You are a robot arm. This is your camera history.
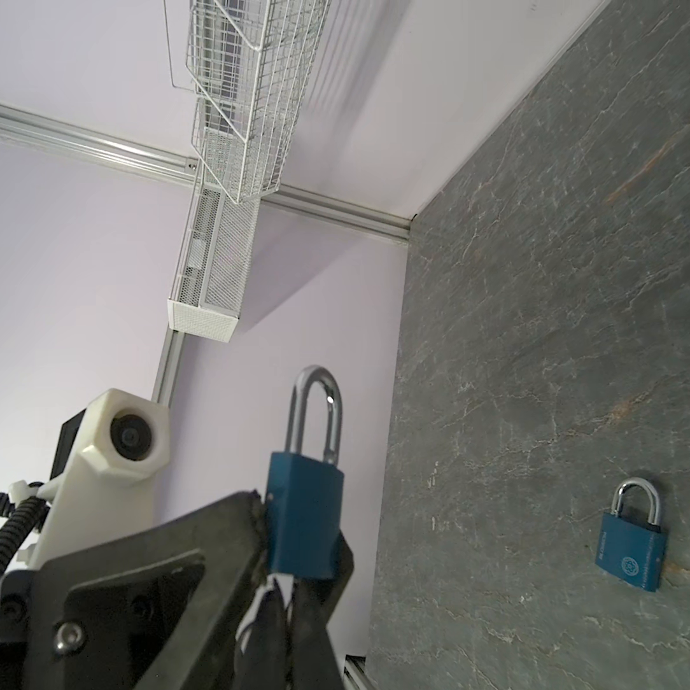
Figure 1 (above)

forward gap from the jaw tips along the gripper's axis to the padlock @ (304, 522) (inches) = 0.4
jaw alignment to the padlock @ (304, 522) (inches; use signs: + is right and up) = 0.2, 0.5
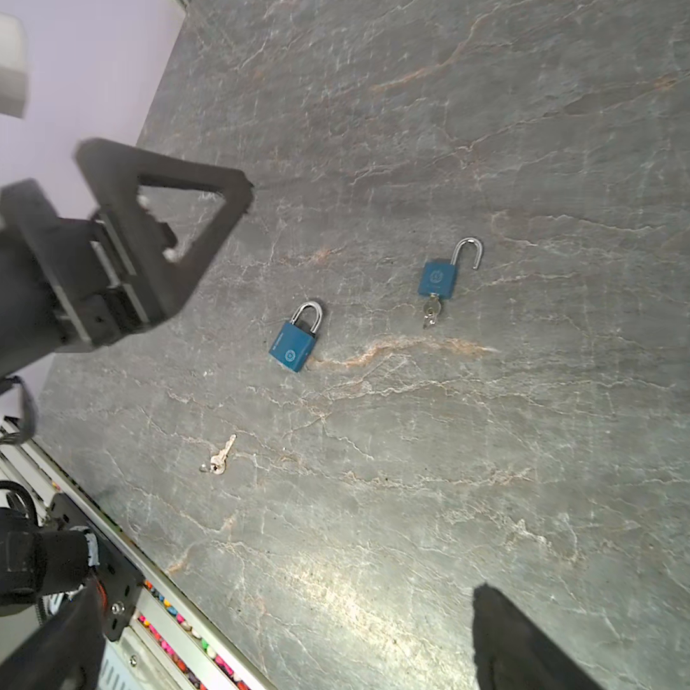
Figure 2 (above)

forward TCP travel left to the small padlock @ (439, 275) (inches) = 10.8
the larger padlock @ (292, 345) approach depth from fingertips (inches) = 12.1
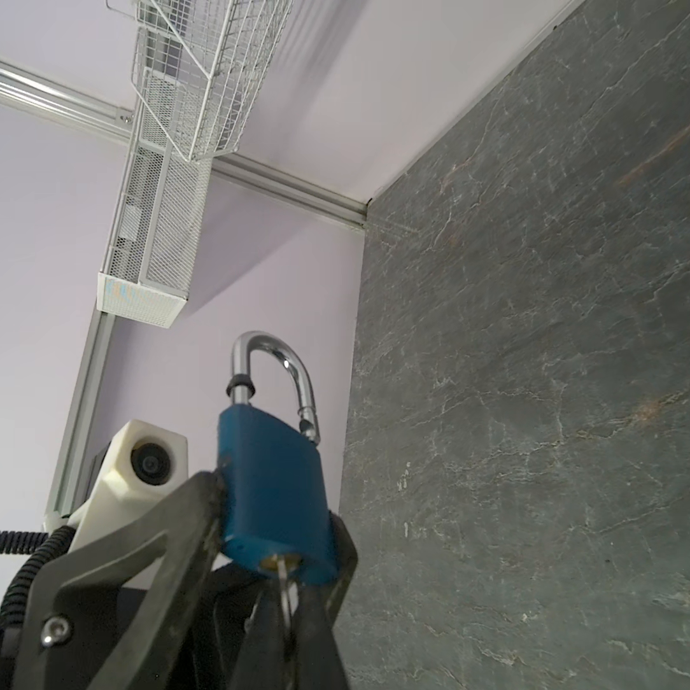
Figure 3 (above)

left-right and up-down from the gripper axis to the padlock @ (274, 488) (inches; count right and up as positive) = -0.1, 0.5
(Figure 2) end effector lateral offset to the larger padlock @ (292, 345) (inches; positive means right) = 0.4
